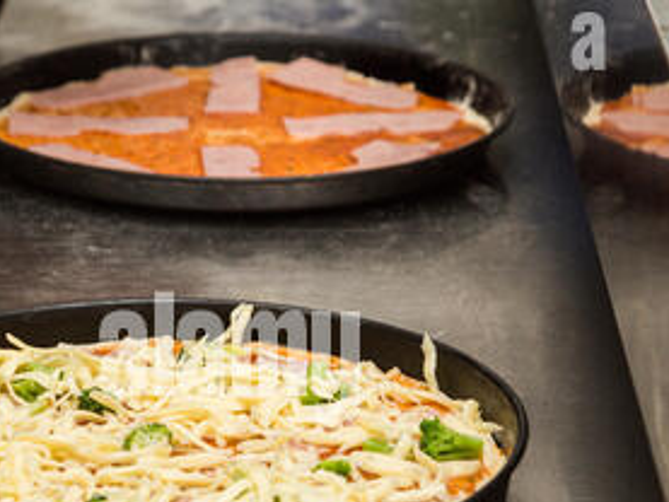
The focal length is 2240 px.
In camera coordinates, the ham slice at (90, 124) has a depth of 1504 mm.
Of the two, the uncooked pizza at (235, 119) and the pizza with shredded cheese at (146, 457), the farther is the uncooked pizza.
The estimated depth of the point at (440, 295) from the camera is 1233 mm.
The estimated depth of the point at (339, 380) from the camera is 1051 mm.
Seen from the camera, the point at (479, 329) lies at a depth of 1184 mm.
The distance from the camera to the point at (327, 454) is 985 mm.
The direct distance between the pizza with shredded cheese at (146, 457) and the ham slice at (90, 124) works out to 572 mm.
